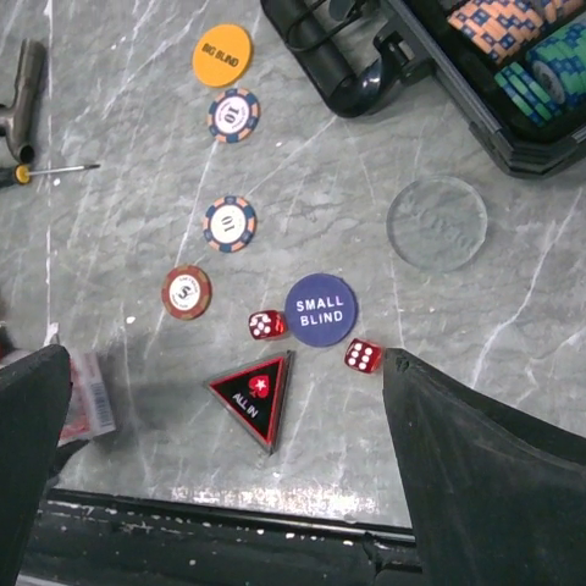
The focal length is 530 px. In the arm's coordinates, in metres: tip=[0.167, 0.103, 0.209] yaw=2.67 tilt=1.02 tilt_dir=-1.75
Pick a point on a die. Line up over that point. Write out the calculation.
Die: at (361, 359)
Going straight down, the gripper lands at: (377, 346)
Gap right in the picture ~ -0.005 m
Gap up in the picture ~ -0.008 m
Picture right, in the arm's axes = (cos(yaw), sin(yaw)) = (cos(2.67), sin(2.67)) = (-0.891, 0.454)
Picture up, in the arm's axes = (-sin(yaw), cos(yaw)) = (-0.454, -0.891)
Move = gap right * picture right + gap up * picture up = -0.005 * (-0.891, 0.454) + (-0.008) * (-0.454, -0.891) = (0.008, 0.005) m
New position = tip + move = (0.167, 0.103) + (0.008, 0.005) = (0.175, 0.108) m
Length of the move = sqrt(0.008**2 + 0.005**2) = 0.009 m
Lined up to begin with (within 0.02 m)? 0.009 < 0.02, so yes
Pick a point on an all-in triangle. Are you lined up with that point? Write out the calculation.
All-in triangle: at (250, 387)
Going straight down, the gripper lands at: (377, 346)
Gap right in the picture ~ -0.083 m
Gap up in the picture ~ -0.029 m
Picture right, in the arm's axes = (cos(yaw), sin(yaw)) = (cos(2.67), sin(2.67)) = (-0.891, 0.454)
Picture up, in the arm's axes = (-sin(yaw), cos(yaw)) = (-0.454, -0.891)
Move = gap right * picture right + gap up * picture up = -0.083 * (-0.891, 0.454) + (-0.029) * (-0.454, -0.891) = (0.087, -0.012) m
New position = tip + move = (0.167, 0.103) + (0.087, -0.012) = (0.254, 0.091) m
Length of the move = sqrt(0.087**2 + (-0.012)**2) = 0.088 m
Lined up (within 0.02 m)? 0.088 >= 0.02, so no
